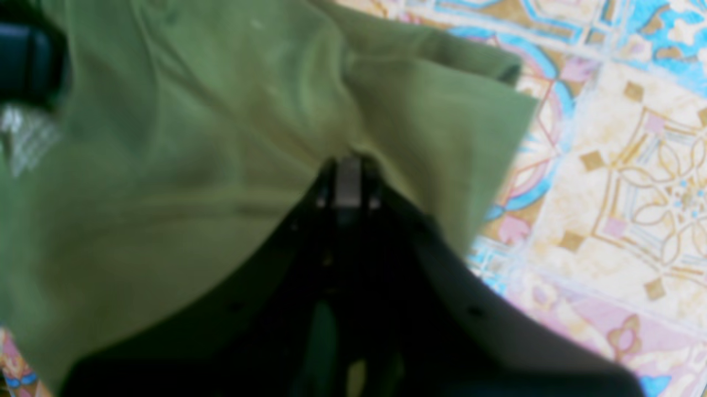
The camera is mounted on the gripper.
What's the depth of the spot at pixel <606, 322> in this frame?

4.3 in

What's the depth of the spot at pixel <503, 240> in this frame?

4.6 in

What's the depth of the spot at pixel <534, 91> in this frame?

4.6 in

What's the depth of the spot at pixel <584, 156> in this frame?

4.5 in

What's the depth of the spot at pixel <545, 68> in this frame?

4.7 in

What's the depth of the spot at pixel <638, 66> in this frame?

4.5 in

